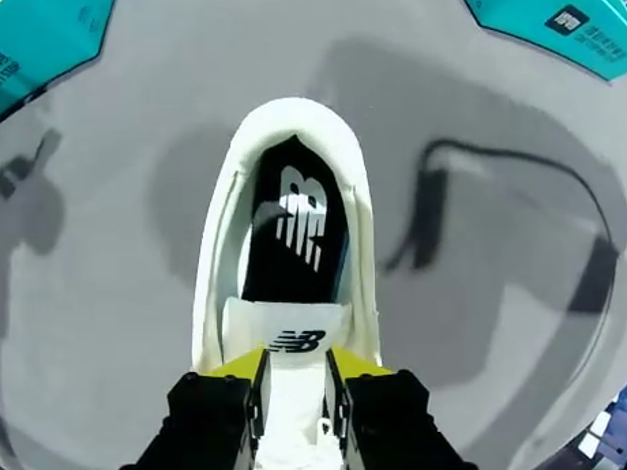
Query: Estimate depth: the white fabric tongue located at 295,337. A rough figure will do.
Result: 11 centimetres
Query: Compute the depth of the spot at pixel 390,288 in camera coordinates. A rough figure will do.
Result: 21 centimetres
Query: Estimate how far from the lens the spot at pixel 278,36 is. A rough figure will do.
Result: 21 centimetres
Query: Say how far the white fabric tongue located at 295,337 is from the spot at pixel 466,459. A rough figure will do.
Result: 30 centimetres
